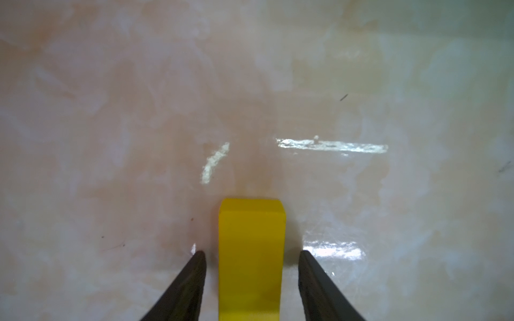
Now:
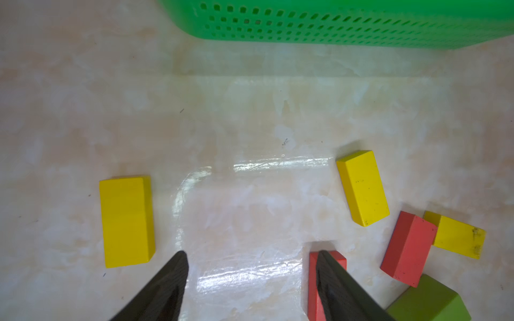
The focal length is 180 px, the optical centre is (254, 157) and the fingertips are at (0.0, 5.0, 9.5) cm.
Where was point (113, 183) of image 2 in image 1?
[244, 215]
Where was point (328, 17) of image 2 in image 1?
out of view
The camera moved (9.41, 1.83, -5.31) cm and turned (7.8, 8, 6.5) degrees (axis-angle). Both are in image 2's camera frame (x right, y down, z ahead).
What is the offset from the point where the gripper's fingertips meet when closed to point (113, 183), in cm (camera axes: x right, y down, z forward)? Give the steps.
Same point in image 1: (244, 215)
Lens distortion: small
Without the rotation = (244, 215) rotated by (-7.8, -8, -6.5) degrees = (226, 247)
Shift in x = 226 - 113 = 113 px
Pixels from centre = 226 - 254 = -28 px
Depth = (focal length * move right - pixels from centre * move ahead) / shift = (180 * 9.41 - (-28) * (-5.31)) / 113 = (1693.8 - 148.68) / 113 = 1545.12 / 113 = 13.7 cm
Right of the camera ~ -10.8 cm
Down from the camera ~ 1.8 cm
Offset = (right, down, depth) - fingertips = (-10.8, 1.8, 13.7) - (0.0, 5.0, 9.5) = (-10.8, -3.2, 4.2) cm
Is that point where the fingertips would close? no
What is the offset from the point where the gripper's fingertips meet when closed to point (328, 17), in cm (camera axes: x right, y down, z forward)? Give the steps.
Same point in image 1: out of view, so can't triangulate
Depth by eye ~ 11.6 cm
Right of the camera ~ 4.8 cm
Down from the camera ~ -8.5 cm
Offset = (right, down, depth) - fingertips = (4.8, -8.5, 11.6) - (0.0, 5.0, 9.5) = (4.8, -13.5, 2.1) cm
Is that point where the fingertips would close? no
